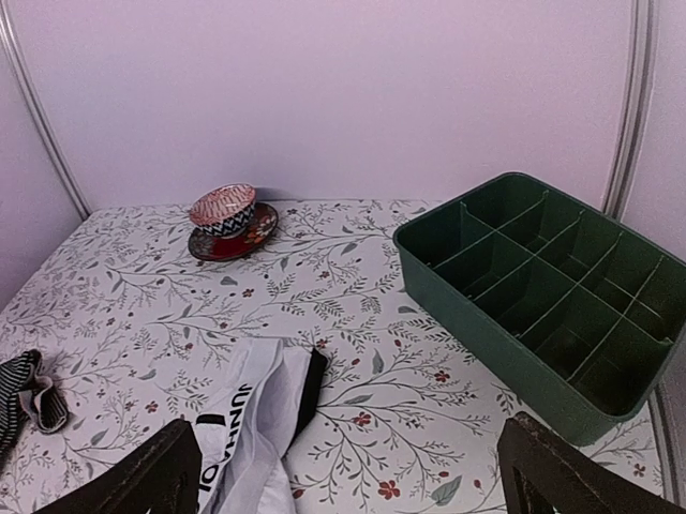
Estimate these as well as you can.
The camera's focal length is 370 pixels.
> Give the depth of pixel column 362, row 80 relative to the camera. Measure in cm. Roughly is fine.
It's 49 centimeters away.
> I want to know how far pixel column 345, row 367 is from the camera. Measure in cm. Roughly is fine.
That's 37 centimeters.
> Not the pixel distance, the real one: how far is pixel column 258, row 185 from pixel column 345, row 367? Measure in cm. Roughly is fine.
~41 centimeters
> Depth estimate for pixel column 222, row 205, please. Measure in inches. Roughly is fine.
Close to 24 inches.
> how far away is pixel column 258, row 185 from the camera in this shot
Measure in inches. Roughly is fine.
The depth is 26 inches.
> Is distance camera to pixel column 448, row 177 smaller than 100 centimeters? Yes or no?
yes
